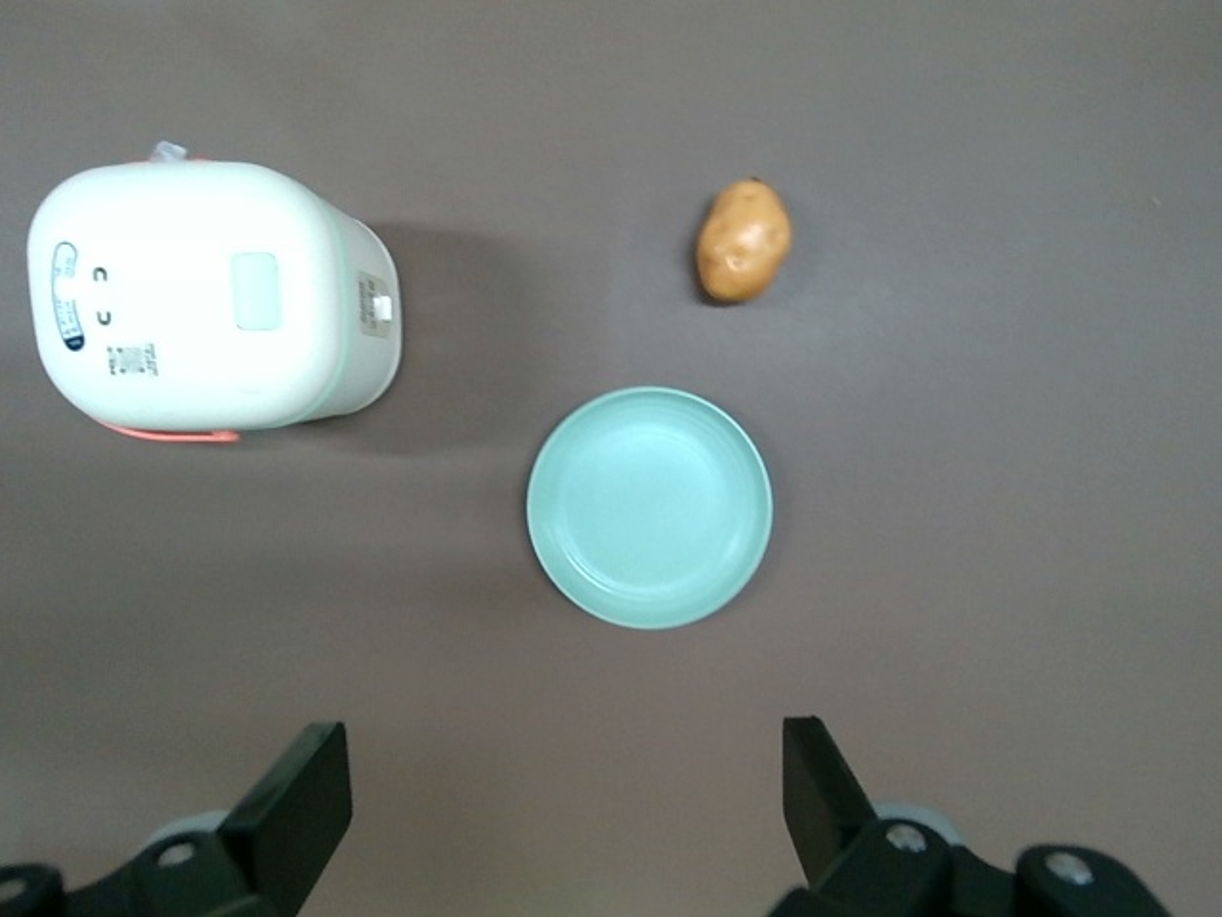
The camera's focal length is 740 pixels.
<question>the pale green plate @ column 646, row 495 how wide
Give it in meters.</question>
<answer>0.197 meters</answer>
